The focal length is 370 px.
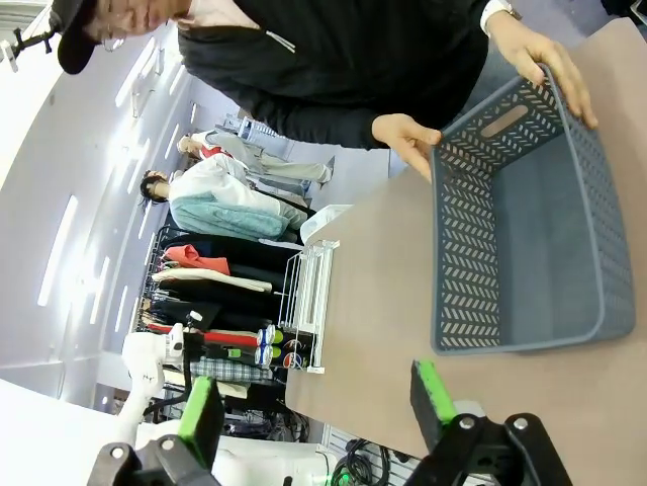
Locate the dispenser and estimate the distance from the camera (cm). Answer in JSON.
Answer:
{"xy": [307, 294], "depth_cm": 122.0}

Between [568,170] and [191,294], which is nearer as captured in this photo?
[568,170]

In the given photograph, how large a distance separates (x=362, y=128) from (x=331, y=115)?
81 millimetres

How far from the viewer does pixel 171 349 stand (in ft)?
3.04

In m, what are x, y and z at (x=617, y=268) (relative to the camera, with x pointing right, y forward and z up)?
(0.293, 0.282, -0.019)

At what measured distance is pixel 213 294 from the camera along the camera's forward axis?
1.50 meters

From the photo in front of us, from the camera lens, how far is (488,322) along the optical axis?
0.47 metres

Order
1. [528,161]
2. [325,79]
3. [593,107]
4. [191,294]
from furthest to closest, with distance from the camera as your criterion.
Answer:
[191,294] → [325,79] → [528,161] → [593,107]

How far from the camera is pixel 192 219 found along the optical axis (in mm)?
1618

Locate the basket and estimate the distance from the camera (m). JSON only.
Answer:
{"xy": [596, 193], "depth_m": 0.297}

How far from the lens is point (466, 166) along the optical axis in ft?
1.74

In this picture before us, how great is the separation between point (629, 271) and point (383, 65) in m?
0.53

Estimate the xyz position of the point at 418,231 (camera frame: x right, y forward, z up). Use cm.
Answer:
(19.3, 73.5, 3.9)

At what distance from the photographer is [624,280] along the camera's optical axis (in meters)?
0.29

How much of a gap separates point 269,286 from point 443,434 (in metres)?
1.55

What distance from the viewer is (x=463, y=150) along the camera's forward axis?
511 mm

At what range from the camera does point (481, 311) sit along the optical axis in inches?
18.48

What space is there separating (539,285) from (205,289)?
1.31 m

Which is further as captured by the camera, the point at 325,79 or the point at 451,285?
the point at 325,79
